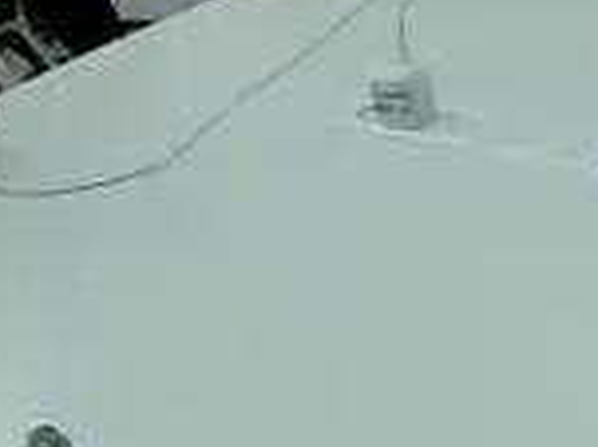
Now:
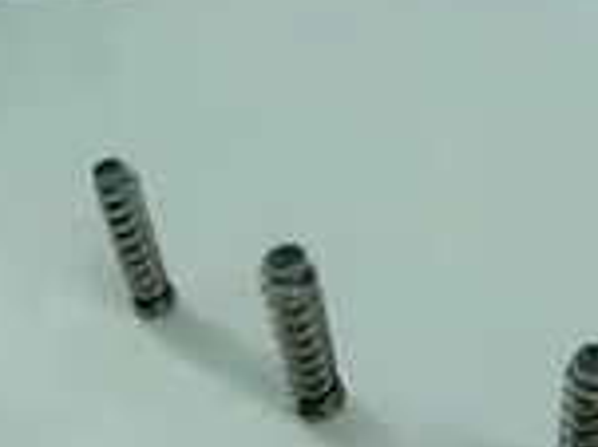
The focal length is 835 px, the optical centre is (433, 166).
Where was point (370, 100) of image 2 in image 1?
[331, 322]
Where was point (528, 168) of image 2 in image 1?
[480, 394]
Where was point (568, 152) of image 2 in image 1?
[522, 373]
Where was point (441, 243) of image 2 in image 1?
out of view
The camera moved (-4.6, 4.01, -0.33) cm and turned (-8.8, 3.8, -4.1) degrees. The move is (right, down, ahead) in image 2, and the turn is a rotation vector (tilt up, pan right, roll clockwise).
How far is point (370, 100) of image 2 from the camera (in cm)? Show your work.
Same point in image 1: (331, 322)
Lens distortion: small
Corrected for the turn = (331, 322) rotated by (8.8, -3.8, 4.1) degrees = (270, 183)
Shift in x = 270 - 370 = -100 px
Pixels from centre = 270 - 433 = -163 px
Depth = (focal length * move right - pixels from centre * move ahead) / shift = (835 * (-4.6) - (-163) * (-0.33)) / (-100) = (-3841 - 53.79) / (-100) = -3894.79 / (-100) = 38.9 cm
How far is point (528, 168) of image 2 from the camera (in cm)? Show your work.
Same point in image 1: (480, 394)
Lens distortion: too large to triangulate
Depth by eye ~ 33.6 cm
